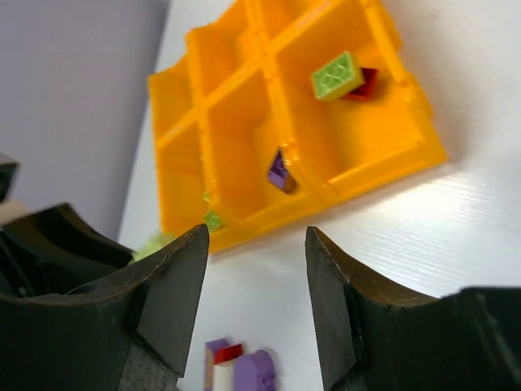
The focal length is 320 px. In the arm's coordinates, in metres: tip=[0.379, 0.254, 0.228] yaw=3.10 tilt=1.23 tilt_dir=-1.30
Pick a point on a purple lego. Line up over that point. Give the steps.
Purple lego: at (254, 375)
Spot straight below the gripper: (412, 251)
Gap right in the picture ~ -0.181 m
Gap up in the picture ~ -0.136 m
Picture right, in the arm's axes = (cos(yaw), sin(yaw)) = (cos(3.10), sin(3.10)) = (-0.999, 0.042)
Picture up, in the arm's axes = (-sin(yaw), cos(yaw)) = (-0.042, -0.999)
Move = gap right * picture right + gap up * picture up = -0.181 * (-0.999, 0.042) + (-0.136) * (-0.042, -0.999) = (0.187, 0.128) m
Target = tip + move = (0.379, 0.254) + (0.187, 0.128) = (0.566, 0.382) m
Length of the move = sqrt(0.187**2 + 0.128**2) = 0.227 m
Already lined up (within 0.02 m)? 0.227 >= 0.02, so no
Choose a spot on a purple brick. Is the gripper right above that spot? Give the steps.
Purple brick: at (216, 345)
Spot straight below the gripper: (412, 251)
Gap right in the picture ~ -0.260 m
Gap up in the picture ~ -0.116 m
Picture right, in the arm's axes = (cos(yaw), sin(yaw)) = (cos(3.10), sin(3.10)) = (-0.999, 0.042)
Picture up, in the arm's axes = (-sin(yaw), cos(yaw)) = (-0.042, -0.999)
Move = gap right * picture right + gap up * picture up = -0.260 * (-0.999, 0.042) + (-0.116) * (-0.042, -0.999) = (0.265, 0.105) m
Target = tip + move = (0.379, 0.254) + (0.265, 0.105) = (0.644, 0.359) m
Length of the move = sqrt(0.265**2 + 0.105**2) = 0.285 m
Lined up (within 0.02 m)? 0.285 >= 0.02, so no
